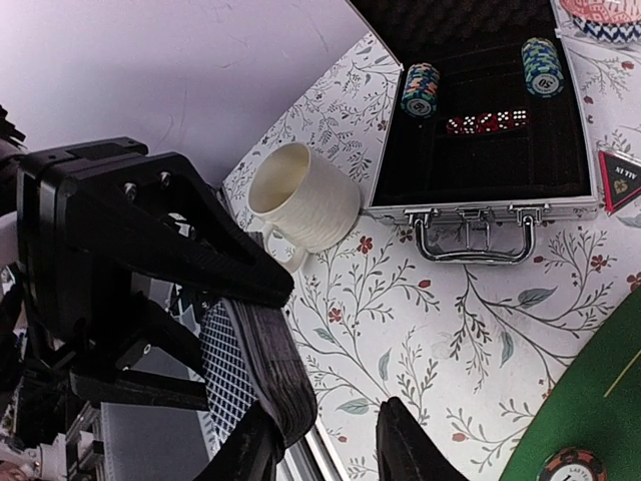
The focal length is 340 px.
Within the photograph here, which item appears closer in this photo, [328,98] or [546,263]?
[546,263]

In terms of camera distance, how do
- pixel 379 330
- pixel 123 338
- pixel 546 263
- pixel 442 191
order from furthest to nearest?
1. pixel 379 330
2. pixel 442 191
3. pixel 546 263
4. pixel 123 338

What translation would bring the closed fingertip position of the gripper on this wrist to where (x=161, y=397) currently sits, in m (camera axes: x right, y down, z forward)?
(-0.068, 0.014, 0.027)

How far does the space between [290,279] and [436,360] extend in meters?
0.187

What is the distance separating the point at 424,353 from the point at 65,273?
251 mm

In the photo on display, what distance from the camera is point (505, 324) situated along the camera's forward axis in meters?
0.228

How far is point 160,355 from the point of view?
50.1 centimetres

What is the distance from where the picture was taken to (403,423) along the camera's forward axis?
0.074m

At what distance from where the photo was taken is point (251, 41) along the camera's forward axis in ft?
1.775

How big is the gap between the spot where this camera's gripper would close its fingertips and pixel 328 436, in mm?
221

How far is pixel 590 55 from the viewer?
0.832ft

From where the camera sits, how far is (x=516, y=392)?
200 mm

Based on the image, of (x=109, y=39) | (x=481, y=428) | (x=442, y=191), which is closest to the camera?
(x=481, y=428)

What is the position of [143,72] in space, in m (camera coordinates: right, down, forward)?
(-0.315, -0.293, 0.498)

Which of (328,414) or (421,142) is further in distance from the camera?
(421,142)

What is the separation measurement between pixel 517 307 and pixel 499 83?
9.22 inches

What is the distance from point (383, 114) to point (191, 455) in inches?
20.13

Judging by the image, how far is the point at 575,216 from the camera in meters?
0.217

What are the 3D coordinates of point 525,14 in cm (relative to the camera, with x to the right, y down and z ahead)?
(21.1, -23.3, 25.8)

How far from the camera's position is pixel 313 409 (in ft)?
0.294

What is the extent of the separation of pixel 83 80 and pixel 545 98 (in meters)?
0.682

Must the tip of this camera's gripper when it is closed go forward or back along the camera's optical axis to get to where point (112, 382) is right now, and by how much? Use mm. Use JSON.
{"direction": "forward", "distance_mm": 21}

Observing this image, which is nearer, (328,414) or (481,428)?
(481,428)

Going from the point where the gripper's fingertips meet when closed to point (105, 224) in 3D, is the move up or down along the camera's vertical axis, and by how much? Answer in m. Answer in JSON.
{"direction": "up", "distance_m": 0.056}

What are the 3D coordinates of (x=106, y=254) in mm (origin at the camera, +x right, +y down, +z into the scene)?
(-65, 5, 89)

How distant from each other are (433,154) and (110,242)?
29.9cm

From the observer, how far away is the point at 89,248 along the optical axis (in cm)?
8.7
